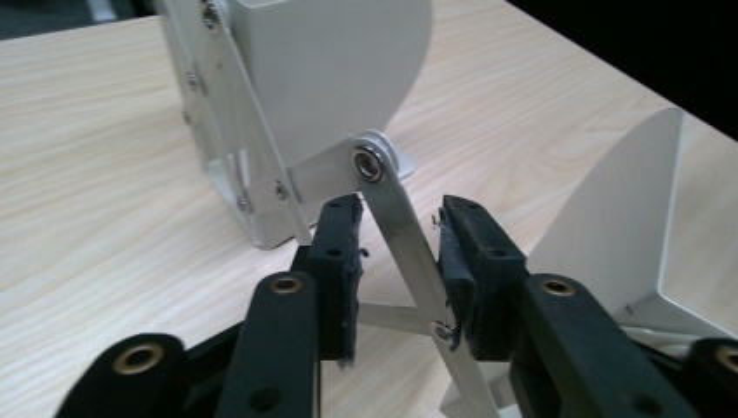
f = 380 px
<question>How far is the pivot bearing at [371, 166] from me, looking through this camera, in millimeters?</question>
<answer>86 millimeters.</answer>
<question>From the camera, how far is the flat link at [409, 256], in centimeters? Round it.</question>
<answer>9 centimeters.</answer>
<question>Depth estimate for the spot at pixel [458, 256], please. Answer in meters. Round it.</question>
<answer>0.09 meters.</answer>
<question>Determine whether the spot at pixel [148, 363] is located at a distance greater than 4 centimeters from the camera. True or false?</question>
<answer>True.</answer>
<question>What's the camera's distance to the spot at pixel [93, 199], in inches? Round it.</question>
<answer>9 inches.</answer>
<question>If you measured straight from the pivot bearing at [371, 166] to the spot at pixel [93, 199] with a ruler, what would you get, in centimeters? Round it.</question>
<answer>23 centimeters.</answer>
